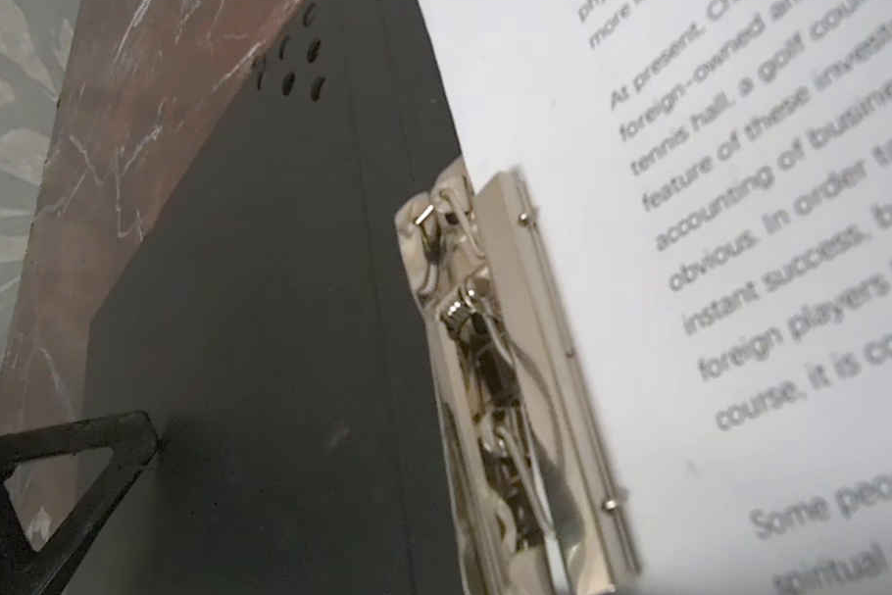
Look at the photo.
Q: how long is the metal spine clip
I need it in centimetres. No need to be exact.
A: ~7 cm
